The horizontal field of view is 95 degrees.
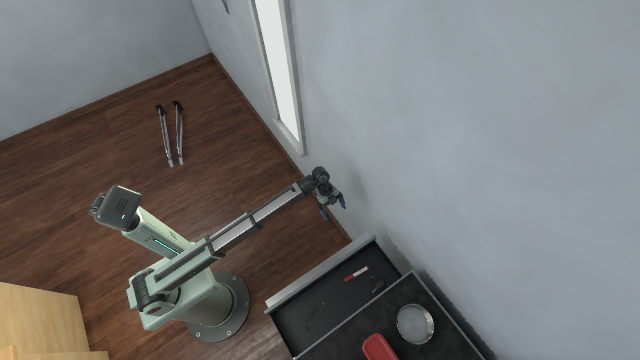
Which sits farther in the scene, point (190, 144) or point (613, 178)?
point (190, 144)

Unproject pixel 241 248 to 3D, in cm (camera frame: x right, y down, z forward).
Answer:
(-64.1, 55.9, 240.0)

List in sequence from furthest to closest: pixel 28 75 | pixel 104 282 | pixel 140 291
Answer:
pixel 28 75 → pixel 104 282 → pixel 140 291

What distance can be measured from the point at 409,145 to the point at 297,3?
0.71 meters

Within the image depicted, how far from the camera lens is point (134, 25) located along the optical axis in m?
2.84

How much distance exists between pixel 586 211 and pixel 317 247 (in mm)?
1947

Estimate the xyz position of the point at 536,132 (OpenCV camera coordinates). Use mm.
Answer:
(431, -95, 586)

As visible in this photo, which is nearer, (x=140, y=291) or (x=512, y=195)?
(x=512, y=195)

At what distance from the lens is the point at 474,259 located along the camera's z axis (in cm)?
100.0

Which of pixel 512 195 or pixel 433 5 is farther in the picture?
pixel 512 195

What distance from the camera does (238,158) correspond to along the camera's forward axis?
2.83 meters

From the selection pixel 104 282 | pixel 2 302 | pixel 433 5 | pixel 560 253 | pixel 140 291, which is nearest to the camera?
pixel 433 5

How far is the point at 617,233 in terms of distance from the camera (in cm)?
55.1

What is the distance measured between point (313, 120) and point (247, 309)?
1443mm

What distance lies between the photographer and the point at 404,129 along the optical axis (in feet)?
3.16

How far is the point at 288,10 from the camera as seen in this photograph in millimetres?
1217

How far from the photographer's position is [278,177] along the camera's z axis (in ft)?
8.90

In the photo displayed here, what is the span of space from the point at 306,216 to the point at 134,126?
208.6 cm

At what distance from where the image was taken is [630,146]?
1.528ft

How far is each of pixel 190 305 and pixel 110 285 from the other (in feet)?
4.38

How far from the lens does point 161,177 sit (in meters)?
2.75

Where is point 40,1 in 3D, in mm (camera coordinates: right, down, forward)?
(-2241, -1431, 2358)

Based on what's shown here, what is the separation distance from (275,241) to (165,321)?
1.10 m
